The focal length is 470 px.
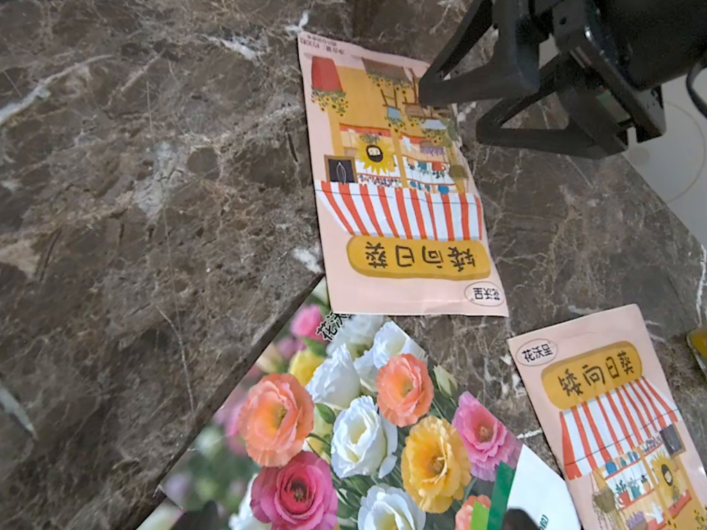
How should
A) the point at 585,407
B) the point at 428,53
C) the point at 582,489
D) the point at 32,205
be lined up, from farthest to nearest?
the point at 428,53 → the point at 585,407 → the point at 582,489 → the point at 32,205

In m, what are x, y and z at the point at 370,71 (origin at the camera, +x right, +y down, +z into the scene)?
(0.011, -0.116, 0.302)

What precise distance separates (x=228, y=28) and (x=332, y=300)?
0.162 meters

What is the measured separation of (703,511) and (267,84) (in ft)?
1.127

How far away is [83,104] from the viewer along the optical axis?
8.36 inches

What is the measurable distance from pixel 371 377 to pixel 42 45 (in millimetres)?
209

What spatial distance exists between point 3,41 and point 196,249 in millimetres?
123

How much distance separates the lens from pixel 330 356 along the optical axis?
209mm

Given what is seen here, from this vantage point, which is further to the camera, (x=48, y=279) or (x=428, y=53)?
(x=428, y=53)

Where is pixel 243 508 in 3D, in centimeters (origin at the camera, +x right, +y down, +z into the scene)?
(-4.0, 8.4, 16.9)

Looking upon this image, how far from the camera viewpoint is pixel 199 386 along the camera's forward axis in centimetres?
18.4

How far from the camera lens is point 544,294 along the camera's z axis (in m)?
0.288

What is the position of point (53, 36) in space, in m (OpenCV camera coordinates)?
(-0.141, -0.101, 0.220)

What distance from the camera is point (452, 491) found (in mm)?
210

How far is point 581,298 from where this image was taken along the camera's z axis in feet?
0.988

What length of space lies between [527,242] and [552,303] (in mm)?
40

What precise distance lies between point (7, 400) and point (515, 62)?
23.2 cm

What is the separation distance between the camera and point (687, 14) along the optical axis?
0.187 meters

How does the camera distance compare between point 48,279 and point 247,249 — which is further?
point 247,249

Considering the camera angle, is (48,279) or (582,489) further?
(582,489)

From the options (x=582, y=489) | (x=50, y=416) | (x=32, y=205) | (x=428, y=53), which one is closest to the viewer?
(x=50, y=416)

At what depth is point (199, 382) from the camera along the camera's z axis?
7.29 inches

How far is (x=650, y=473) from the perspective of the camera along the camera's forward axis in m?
0.262
